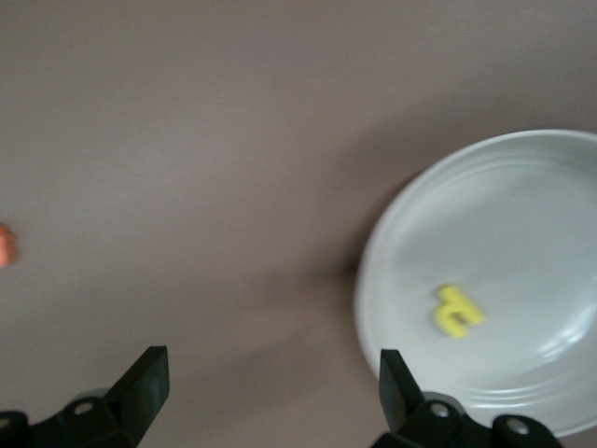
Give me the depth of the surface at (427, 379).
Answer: approximately 9.6 inches
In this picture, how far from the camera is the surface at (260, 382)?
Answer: approximately 10.4 inches
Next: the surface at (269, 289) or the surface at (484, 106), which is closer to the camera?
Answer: the surface at (484, 106)
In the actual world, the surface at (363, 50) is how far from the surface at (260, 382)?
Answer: approximately 9.3 inches
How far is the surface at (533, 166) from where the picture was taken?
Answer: approximately 8.3 inches
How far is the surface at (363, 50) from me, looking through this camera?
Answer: approximately 8.4 inches
